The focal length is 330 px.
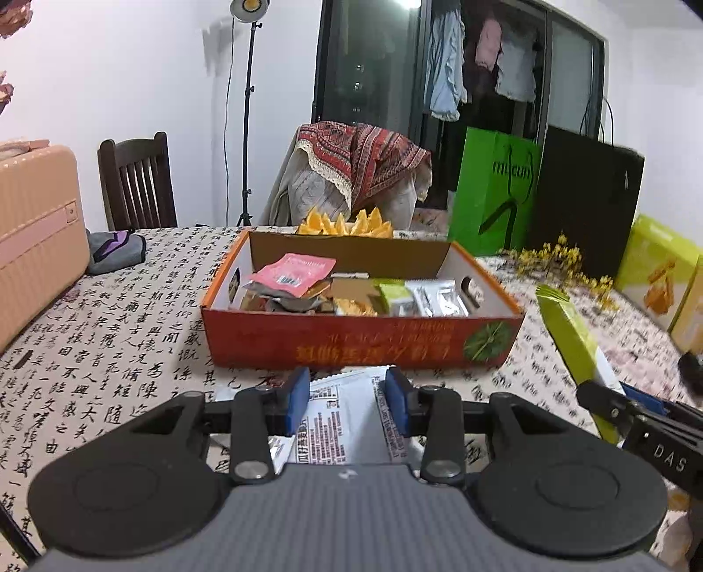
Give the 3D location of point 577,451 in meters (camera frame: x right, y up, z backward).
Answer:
(0.052, -0.036, -0.055)

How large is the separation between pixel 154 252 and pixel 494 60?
286.8cm

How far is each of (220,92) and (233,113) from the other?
20.7 centimetres

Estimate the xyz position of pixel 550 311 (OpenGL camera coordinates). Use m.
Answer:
(0.153, -0.014, -0.215)

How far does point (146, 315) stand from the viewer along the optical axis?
14.76 inches

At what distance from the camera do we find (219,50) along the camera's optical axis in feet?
4.373

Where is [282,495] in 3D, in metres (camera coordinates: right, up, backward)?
(-0.012, -0.038, -0.052)

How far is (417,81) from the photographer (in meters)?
1.745

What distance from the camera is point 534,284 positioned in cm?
57.0

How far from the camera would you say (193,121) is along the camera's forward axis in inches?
52.55

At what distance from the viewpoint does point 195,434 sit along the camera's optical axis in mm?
75

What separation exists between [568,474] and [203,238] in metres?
0.698

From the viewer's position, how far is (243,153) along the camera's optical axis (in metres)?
1.569

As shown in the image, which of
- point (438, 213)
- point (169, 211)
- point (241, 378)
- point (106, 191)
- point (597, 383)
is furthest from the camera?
point (438, 213)

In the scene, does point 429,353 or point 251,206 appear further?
point 251,206

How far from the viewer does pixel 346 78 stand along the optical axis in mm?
1727

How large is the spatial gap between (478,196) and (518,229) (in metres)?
0.149

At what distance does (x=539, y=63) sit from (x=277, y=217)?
2960 mm

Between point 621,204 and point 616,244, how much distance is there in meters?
0.094

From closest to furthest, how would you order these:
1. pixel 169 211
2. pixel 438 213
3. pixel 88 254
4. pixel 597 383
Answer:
pixel 597 383
pixel 88 254
pixel 169 211
pixel 438 213

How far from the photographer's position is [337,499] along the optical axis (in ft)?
0.171

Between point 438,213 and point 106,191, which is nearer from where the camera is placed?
point 106,191

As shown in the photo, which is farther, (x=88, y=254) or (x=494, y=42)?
(x=494, y=42)
